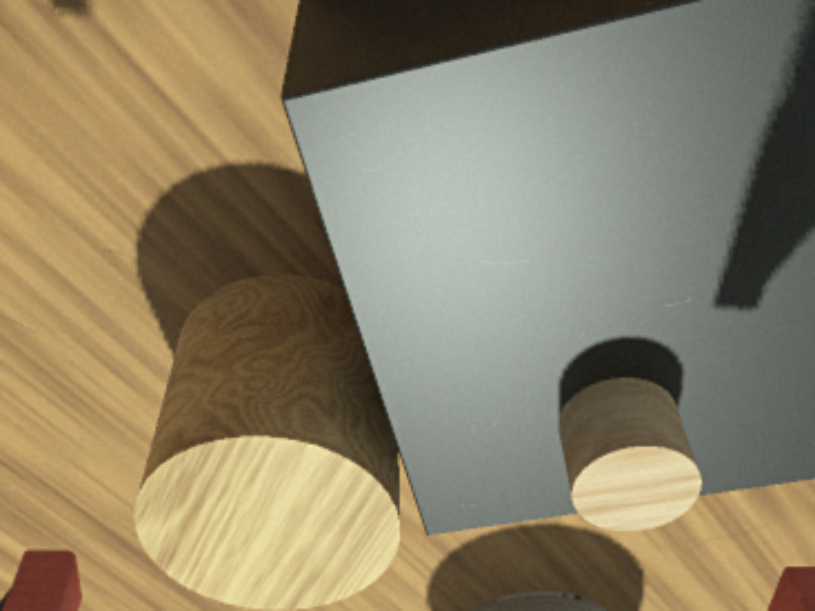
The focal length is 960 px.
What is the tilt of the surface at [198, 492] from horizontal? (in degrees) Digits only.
0

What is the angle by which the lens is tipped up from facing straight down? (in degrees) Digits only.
38

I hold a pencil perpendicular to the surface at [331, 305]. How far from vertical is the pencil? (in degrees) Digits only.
90

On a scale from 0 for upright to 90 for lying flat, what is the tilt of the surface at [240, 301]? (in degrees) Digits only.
0

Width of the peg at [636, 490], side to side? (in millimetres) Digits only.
20

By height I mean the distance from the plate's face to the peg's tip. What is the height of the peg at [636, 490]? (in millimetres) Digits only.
16

